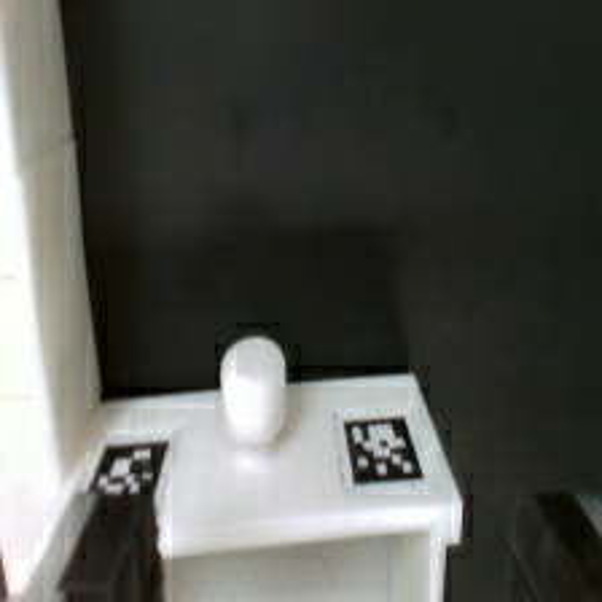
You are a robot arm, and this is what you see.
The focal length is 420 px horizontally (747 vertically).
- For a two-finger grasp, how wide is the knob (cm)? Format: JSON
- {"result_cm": 1.8}
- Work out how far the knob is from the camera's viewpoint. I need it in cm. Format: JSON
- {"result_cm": 11.5}
